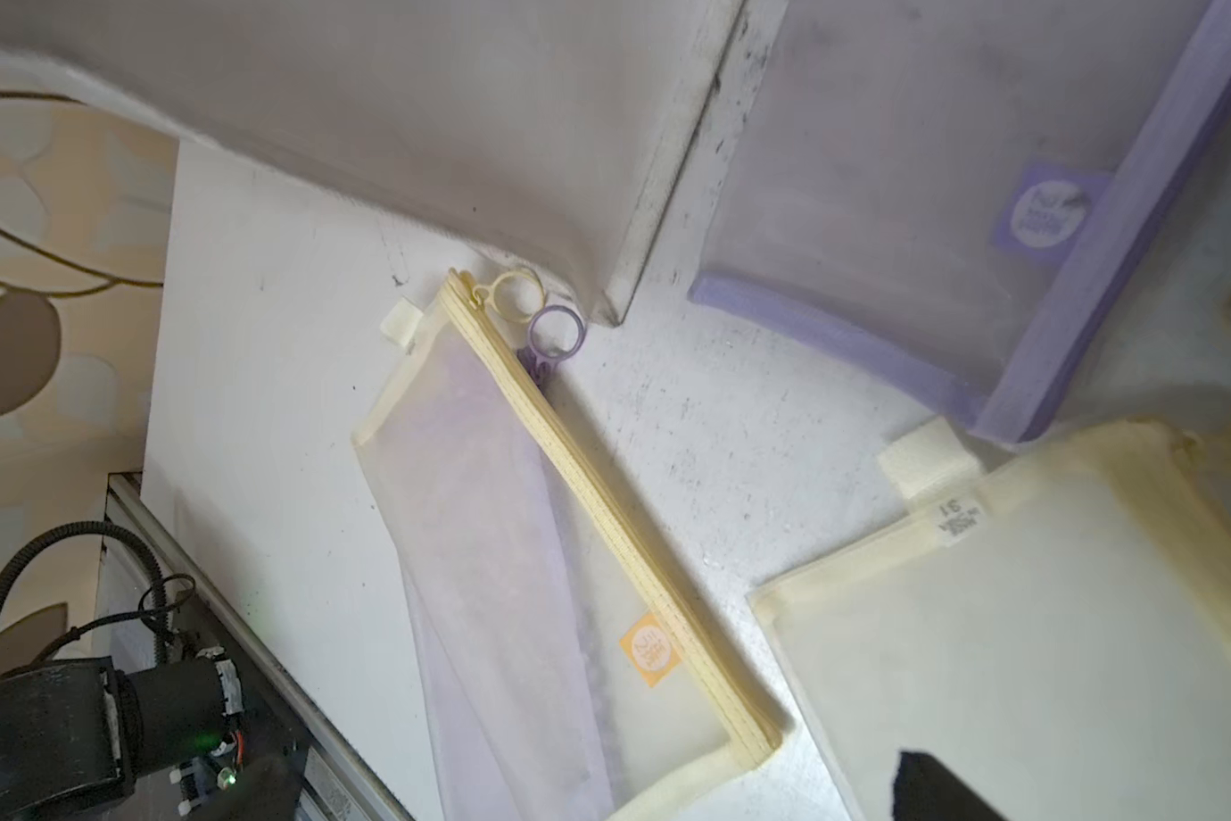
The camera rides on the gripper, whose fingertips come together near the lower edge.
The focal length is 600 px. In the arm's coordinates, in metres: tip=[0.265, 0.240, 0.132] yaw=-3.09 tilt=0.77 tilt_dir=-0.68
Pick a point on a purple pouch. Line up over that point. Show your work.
Purple pouch: pixel (905, 188)
Where the gripper would land: (809, 625)
Offset right in the picture: about 0.030 m
Offset up in the picture: about 0.128 m
Picture right, in the arm's axes = (cos(yaw), sin(yaw)) = (cos(-3.09), sin(-3.09)) = (-0.999, -0.052)
Picture up, in the arm's axes = (-sin(yaw), cos(yaw)) = (0.052, -0.999)
Move = offset right * picture right + offset up * picture up = 0.030 * (-0.999, -0.052) + 0.128 * (0.052, -0.999) = (-0.023, -0.129) m
Goal = tip + move = (0.265, 0.240) + (-0.023, -0.129) = (0.242, 0.111) m
Length of the move = sqrt((-0.023)^2 + (-0.129)^2) = 0.131 m
Lined up before moving (within 0.02 m)? 0.131 >= 0.02, so no
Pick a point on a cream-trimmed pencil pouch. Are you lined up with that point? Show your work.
Cream-trimmed pencil pouch: pixel (544, 568)
Where the gripper would land: (809, 625)
Offset right in the picture: about -0.114 m
Offset up in the picture: about 0.007 m
Picture right, in the arm's axes = (cos(yaw), sin(yaw)) = (cos(-3.09), sin(-3.09)) = (-0.999, -0.052)
Picture up, in the arm's axes = (-sin(yaw), cos(yaw)) = (0.052, -0.999)
Move = offset right * picture right + offset up * picture up = -0.114 * (-0.999, -0.052) + 0.007 * (0.052, -0.999) = (0.114, -0.001) m
Goal = tip + move = (0.265, 0.240) + (0.114, -0.001) = (0.379, 0.239) m
Length of the move = sqrt(0.114^2 + (-0.001)^2) = 0.114 m
Lined up (within 0.02 m)? 0.114 >= 0.02, so no
